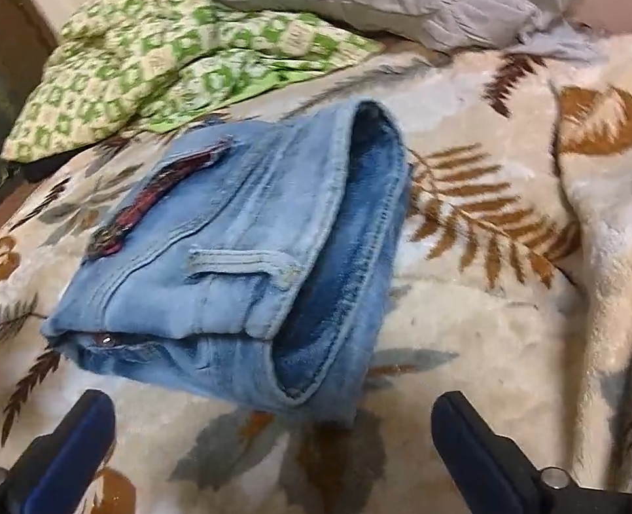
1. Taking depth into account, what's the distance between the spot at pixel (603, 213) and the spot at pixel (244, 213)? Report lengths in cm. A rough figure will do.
roughly 18 cm
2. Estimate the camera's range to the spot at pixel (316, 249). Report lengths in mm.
Maybe 165 mm.
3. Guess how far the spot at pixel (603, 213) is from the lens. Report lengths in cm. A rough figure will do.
Close to 16 cm.
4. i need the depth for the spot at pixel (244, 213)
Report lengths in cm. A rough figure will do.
Depth: 20 cm.
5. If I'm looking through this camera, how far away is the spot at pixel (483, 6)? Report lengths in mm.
Looks like 333 mm.
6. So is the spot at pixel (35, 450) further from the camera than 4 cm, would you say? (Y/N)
Y
